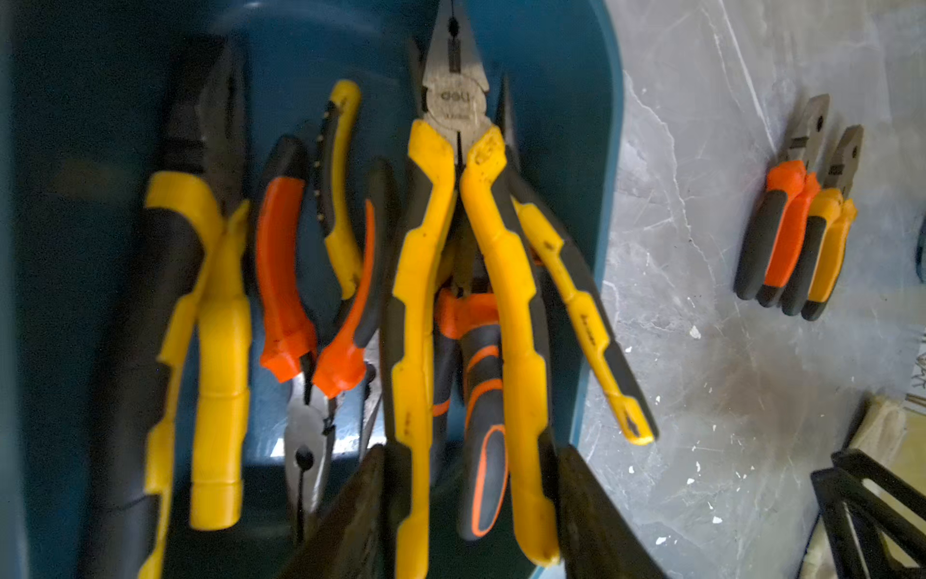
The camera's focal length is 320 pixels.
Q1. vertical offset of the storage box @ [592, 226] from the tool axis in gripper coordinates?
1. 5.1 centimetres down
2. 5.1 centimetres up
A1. 2

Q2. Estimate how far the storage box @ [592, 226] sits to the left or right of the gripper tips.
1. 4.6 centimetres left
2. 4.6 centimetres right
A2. 2

